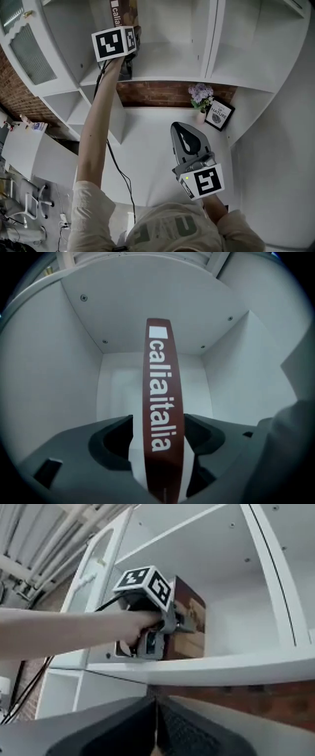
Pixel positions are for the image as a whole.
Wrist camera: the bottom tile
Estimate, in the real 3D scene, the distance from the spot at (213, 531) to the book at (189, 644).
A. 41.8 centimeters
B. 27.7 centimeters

B

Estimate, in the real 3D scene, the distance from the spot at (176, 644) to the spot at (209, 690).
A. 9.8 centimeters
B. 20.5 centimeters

B

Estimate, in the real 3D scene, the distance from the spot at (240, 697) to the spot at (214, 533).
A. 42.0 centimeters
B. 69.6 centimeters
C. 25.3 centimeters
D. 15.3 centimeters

A

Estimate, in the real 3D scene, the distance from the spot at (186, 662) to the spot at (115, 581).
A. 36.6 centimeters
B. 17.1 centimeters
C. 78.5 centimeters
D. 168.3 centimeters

A

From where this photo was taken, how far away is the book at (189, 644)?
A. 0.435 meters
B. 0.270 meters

A

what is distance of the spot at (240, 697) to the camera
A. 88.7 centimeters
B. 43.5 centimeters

B

